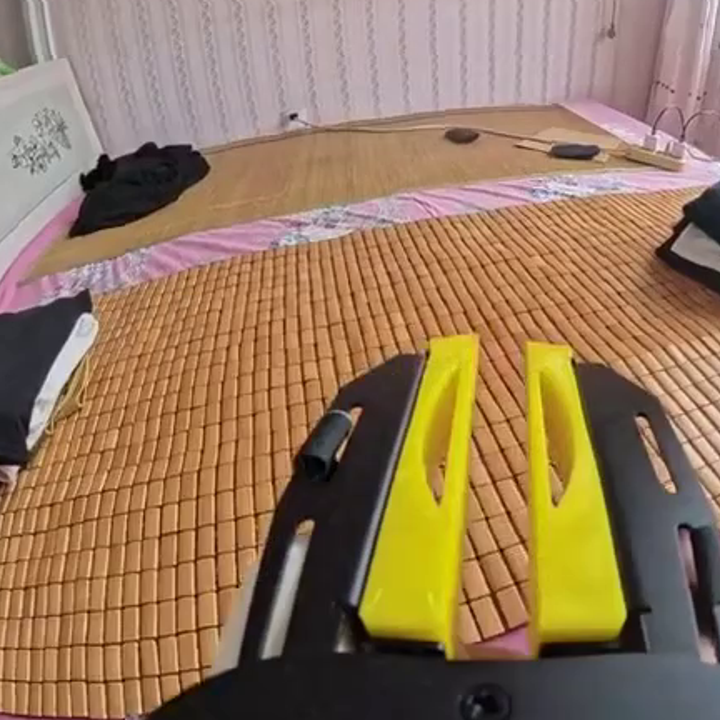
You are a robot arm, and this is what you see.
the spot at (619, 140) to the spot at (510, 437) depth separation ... 32.3 inches
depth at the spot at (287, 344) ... 30.4 inches
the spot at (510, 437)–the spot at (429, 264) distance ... 17.8 inches
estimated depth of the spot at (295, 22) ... 66.0 inches
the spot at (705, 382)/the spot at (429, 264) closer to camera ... The spot at (705, 382)
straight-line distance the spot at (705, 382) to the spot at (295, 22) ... 78.3 inches
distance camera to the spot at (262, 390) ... 27.5 inches
